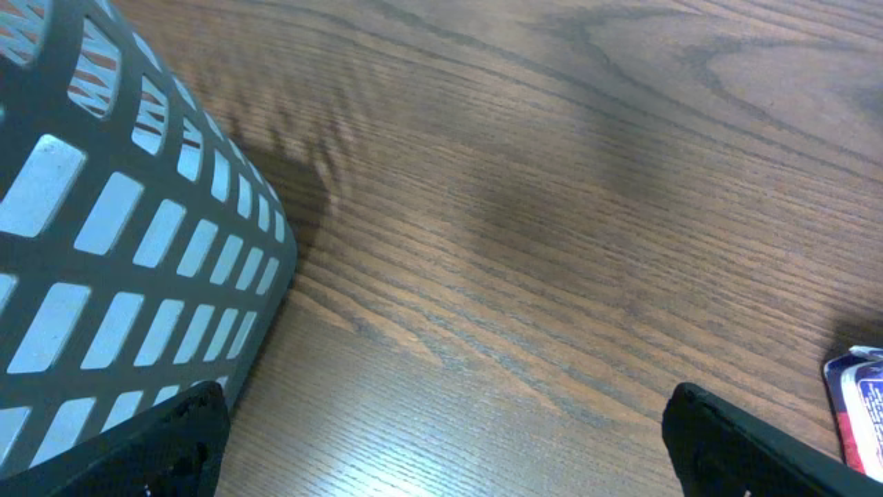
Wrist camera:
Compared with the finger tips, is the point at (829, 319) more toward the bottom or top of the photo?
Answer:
top
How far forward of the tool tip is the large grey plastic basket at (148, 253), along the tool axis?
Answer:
roughly 6.5 centimeters
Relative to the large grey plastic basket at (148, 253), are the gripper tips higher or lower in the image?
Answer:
lower
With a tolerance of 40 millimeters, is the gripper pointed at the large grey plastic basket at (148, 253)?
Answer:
nope
